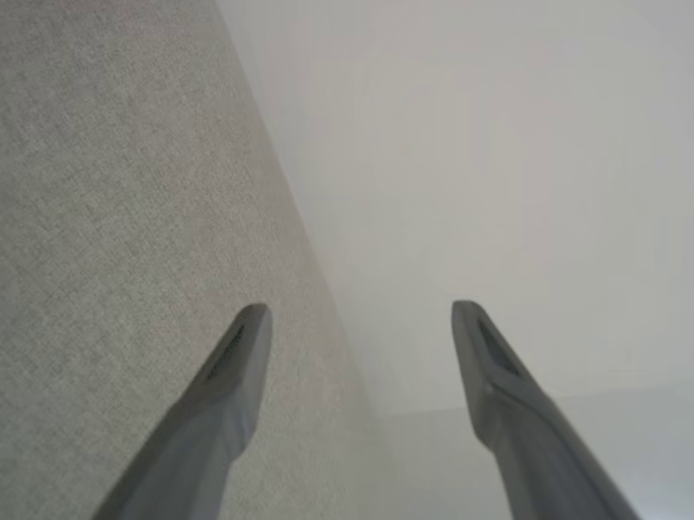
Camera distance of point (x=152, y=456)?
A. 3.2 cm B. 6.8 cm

B

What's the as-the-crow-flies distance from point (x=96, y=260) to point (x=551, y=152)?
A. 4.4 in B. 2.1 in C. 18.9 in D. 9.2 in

C

